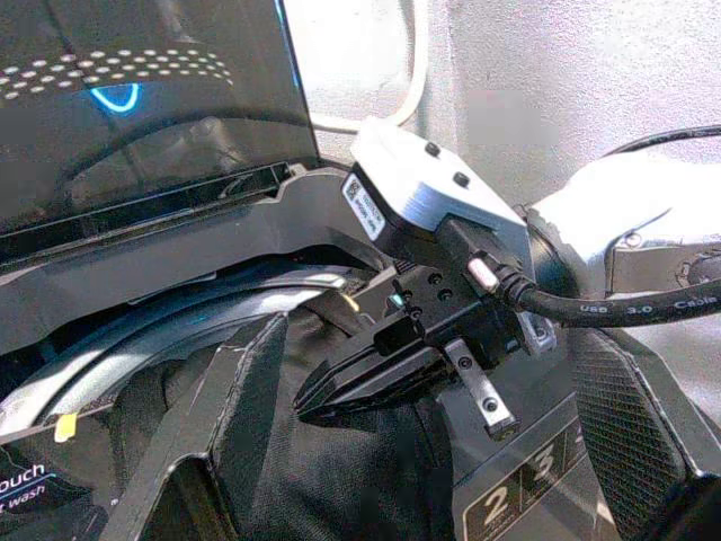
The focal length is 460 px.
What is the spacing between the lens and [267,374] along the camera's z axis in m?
0.093

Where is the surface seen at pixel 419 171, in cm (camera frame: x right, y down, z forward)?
(1.7, -3.0, 14.6)

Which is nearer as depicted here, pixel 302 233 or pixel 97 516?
pixel 97 516

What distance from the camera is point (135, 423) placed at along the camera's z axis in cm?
20.9

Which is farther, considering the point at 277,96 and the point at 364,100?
the point at 364,100

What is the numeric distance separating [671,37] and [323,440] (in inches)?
22.92

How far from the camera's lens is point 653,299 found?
9.8 cm

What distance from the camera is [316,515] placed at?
0.623 feet

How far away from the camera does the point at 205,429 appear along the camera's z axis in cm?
7.0

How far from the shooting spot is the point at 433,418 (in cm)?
21.2

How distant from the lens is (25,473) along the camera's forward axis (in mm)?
196

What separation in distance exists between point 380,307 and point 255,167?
32.5 centimetres

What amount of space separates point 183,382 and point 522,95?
670mm

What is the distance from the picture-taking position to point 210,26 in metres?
0.466

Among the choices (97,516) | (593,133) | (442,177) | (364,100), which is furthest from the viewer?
(364,100)

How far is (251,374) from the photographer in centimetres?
8.4

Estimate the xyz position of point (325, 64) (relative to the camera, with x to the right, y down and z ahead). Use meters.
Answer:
(-0.061, -0.305, 0.689)

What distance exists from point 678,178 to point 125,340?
52.5cm

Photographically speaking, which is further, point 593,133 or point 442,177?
point 593,133

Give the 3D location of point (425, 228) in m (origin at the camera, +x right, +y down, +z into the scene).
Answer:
(0.020, -0.013, 0.150)

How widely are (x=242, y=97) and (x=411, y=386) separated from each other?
414mm

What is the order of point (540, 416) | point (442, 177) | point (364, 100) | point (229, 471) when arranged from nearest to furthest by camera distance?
point (229, 471) < point (442, 177) < point (540, 416) < point (364, 100)

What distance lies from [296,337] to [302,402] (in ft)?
0.126
